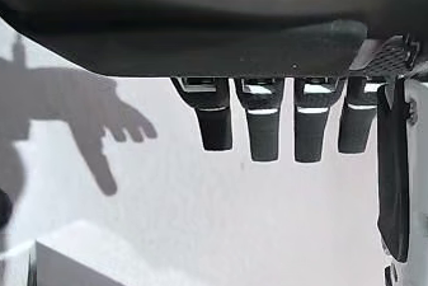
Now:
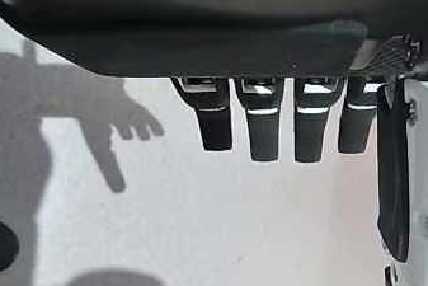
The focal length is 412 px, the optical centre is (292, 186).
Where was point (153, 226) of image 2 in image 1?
[149, 148]
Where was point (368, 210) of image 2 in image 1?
hidden
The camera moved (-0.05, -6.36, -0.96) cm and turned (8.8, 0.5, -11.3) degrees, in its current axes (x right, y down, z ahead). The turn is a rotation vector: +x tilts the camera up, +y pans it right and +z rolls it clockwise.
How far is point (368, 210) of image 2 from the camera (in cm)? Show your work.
In image 1: hidden, so can't triangulate
Estimated depth ≈ 85.8 cm
